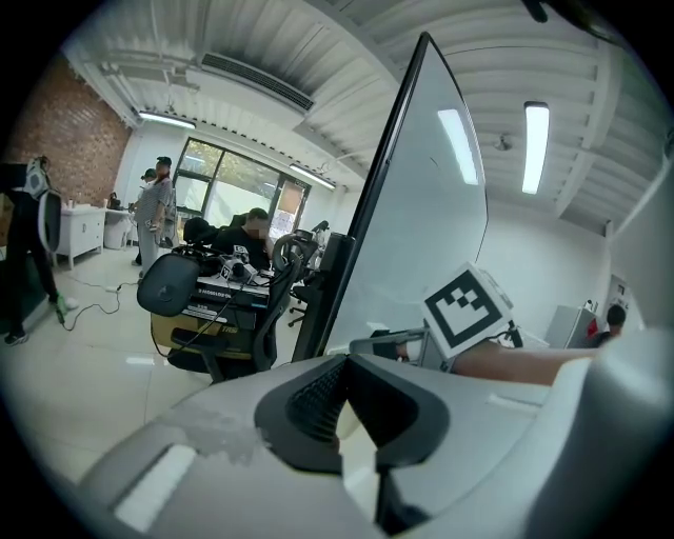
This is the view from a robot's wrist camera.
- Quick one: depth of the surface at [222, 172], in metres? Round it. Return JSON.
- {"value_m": 2.45}
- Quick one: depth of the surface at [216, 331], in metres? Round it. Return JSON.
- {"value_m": 0.55}
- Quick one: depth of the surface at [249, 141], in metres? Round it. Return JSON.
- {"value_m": 2.35}
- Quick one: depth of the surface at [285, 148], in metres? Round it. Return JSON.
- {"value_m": 2.58}
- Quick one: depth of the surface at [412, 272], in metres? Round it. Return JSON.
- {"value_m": 0.31}
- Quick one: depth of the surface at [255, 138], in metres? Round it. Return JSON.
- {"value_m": 2.31}
